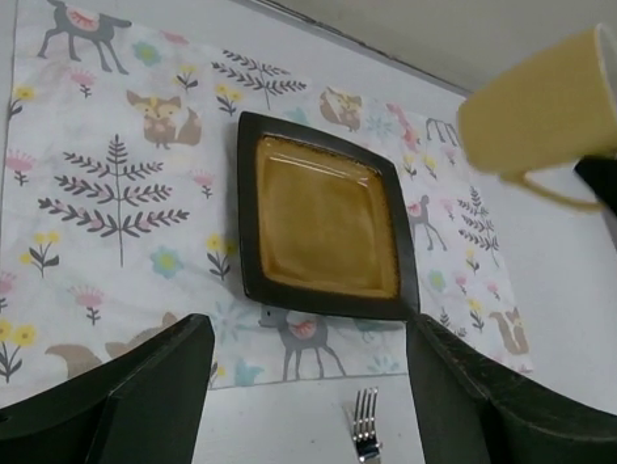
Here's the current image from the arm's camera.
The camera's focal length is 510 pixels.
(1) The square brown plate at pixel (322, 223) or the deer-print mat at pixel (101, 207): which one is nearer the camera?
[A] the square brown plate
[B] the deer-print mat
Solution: [B]
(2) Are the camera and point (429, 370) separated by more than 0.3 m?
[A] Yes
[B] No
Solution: [B]
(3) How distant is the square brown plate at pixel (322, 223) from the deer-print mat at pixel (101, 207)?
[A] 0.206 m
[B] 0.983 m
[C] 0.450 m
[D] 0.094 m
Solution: [A]
